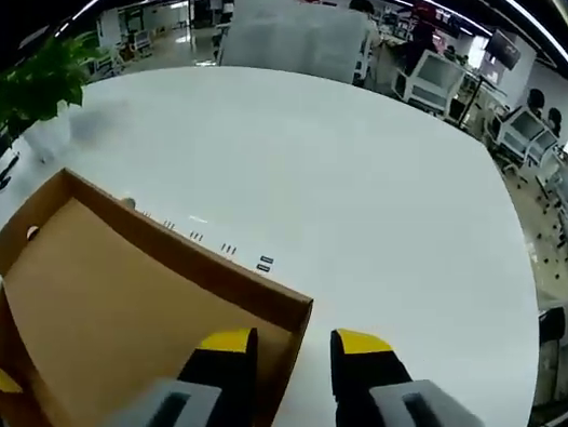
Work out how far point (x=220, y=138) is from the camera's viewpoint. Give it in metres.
0.358

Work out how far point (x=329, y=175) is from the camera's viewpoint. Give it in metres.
0.317

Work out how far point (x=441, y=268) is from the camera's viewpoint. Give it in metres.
0.236

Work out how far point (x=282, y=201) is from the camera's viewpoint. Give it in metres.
0.282

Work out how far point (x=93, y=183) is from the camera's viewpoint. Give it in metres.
0.291

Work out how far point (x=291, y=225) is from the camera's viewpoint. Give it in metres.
0.262

